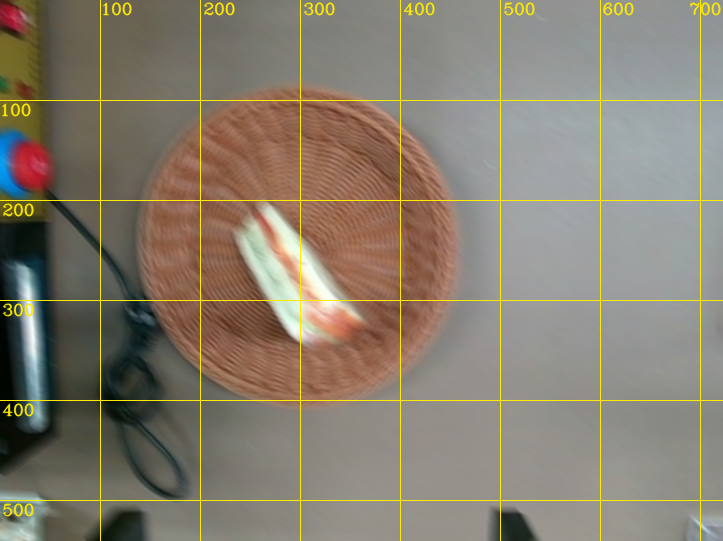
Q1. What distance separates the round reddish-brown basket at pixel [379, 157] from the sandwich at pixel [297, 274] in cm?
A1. 14.3 cm

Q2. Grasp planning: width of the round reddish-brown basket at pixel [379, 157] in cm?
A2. 29.4 cm

